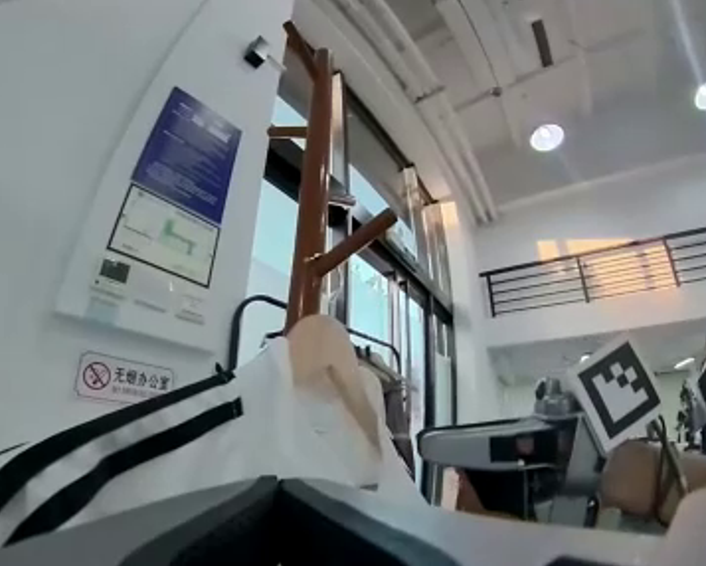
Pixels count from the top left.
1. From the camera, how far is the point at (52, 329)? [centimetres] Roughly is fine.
43cm.
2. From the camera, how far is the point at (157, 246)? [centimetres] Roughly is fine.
68cm.
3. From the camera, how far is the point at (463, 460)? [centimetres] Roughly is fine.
22cm.
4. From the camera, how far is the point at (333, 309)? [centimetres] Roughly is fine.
197cm.
